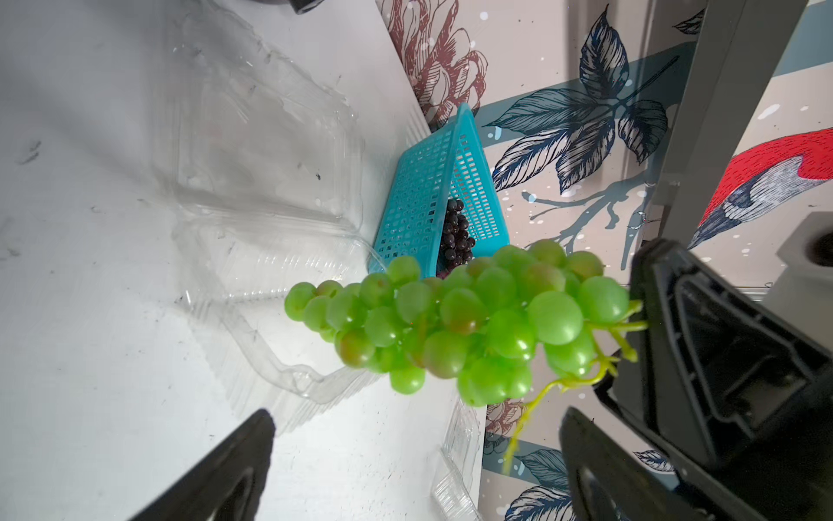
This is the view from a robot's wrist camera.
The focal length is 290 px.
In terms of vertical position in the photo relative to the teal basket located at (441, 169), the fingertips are further down.
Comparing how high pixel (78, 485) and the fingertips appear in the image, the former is lower.
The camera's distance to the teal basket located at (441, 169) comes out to 34.2 cm.
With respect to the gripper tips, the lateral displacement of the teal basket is 3.1 cm to the right.
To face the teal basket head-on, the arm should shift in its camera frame up.
